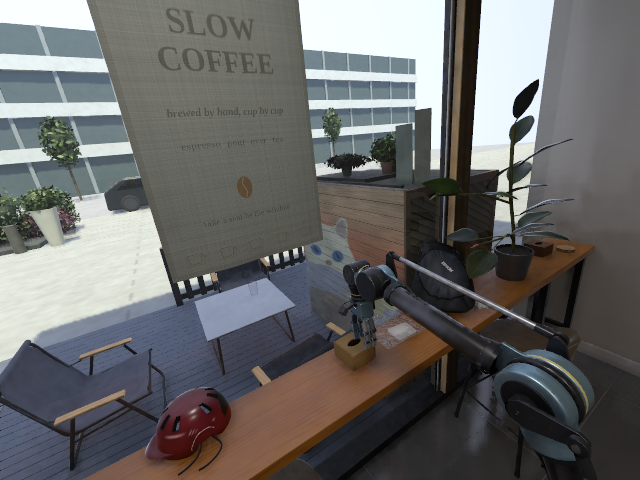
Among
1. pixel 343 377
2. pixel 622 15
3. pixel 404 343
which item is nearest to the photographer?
pixel 343 377

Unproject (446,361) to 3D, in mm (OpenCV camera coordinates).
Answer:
(823, 790, 1770)

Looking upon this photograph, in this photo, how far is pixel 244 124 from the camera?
84.4cm

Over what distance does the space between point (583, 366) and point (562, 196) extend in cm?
126.8

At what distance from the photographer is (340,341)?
113.8 centimetres

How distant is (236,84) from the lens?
808 millimetres

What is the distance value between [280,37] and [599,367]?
2.91 meters

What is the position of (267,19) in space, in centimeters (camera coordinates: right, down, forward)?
(-15.7, -65.7, 81.2)

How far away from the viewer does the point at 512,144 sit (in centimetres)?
134.3

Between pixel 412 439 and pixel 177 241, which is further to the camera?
pixel 412 439

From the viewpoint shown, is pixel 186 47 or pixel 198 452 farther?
pixel 198 452

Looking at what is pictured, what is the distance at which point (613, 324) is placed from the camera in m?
1.95

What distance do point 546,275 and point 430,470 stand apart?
128.4 cm

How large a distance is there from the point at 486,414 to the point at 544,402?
1.73 m

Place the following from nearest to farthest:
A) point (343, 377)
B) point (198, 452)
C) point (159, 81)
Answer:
point (159, 81)
point (198, 452)
point (343, 377)

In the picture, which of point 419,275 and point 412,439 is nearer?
point 419,275

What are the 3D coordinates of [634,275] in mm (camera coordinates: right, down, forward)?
(2073, 234, 1794)

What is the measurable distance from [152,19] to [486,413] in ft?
8.15

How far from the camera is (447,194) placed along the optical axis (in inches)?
51.44

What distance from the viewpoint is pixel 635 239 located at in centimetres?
174.9

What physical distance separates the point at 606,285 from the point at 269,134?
251.4 centimetres

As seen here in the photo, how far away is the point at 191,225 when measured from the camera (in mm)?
830

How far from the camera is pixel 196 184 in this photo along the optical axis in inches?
31.88
